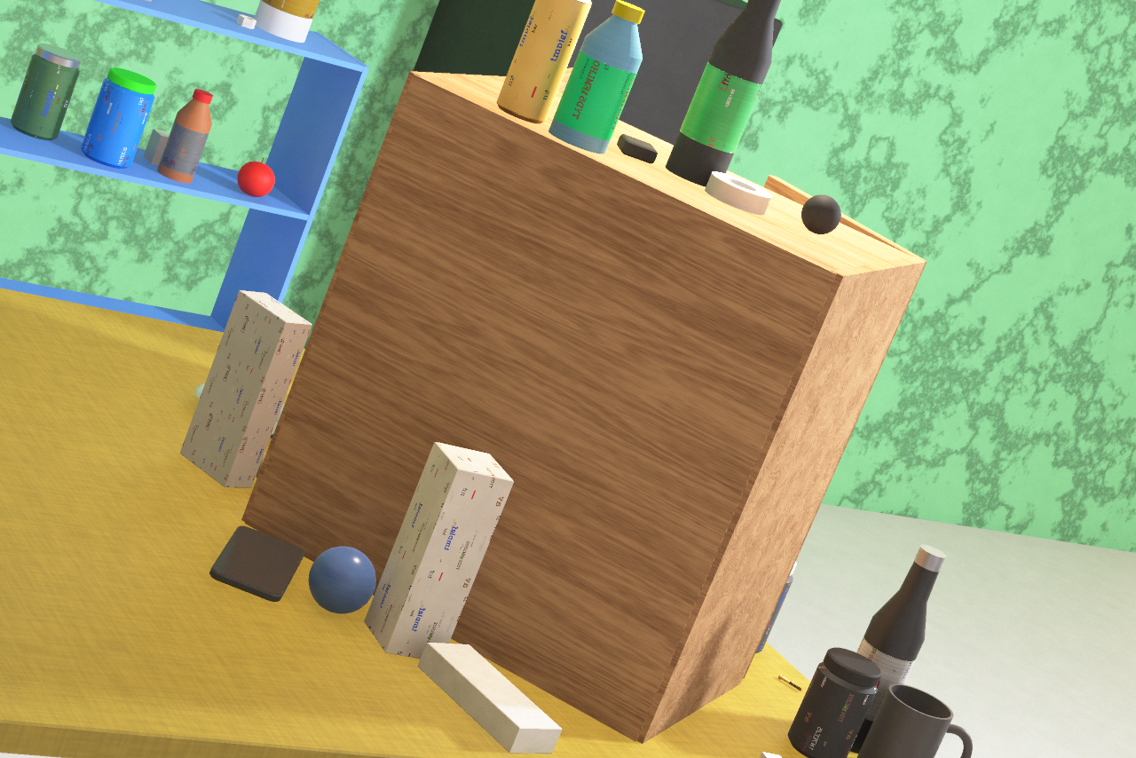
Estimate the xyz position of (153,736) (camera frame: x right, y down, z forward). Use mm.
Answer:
(-344, 296, 2046)

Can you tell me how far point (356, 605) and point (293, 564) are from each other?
112 mm

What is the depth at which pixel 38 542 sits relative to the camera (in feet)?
7.638

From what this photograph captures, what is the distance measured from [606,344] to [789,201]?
32.4 cm

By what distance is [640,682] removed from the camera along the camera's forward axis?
2419mm

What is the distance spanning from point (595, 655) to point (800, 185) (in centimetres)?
381.7

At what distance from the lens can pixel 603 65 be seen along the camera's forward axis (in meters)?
2.398

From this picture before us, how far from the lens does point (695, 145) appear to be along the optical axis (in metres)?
2.477

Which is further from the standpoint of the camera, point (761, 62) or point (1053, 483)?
point (1053, 483)

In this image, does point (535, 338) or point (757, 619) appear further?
point (757, 619)

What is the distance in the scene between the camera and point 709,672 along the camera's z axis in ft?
8.343

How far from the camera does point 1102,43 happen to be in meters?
6.497

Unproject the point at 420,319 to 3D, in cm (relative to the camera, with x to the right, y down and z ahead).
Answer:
(-14.9, -5.9, 247.9)

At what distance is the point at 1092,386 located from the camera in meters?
7.072

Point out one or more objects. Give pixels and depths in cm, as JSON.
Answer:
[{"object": "bottle", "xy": [600, 82], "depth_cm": 240.2}, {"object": "plug", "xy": [636, 148], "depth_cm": 248.5}]

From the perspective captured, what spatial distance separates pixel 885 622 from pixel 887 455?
416.0 centimetres

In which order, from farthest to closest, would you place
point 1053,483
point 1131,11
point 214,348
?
point 1053,483, point 1131,11, point 214,348

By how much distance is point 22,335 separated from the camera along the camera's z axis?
9.451ft
